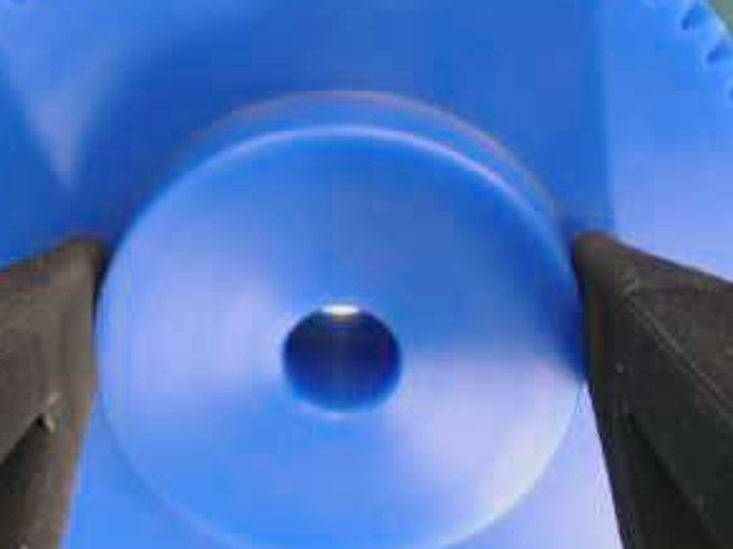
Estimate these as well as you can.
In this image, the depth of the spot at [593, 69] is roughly 158 mm.
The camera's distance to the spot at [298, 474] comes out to 161 mm.
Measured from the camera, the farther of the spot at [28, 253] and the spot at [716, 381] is the spot at [28, 253].
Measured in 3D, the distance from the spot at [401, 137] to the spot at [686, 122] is 31 mm.
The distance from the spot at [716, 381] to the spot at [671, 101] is 49 mm.
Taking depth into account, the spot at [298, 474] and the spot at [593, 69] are 50 mm apart.
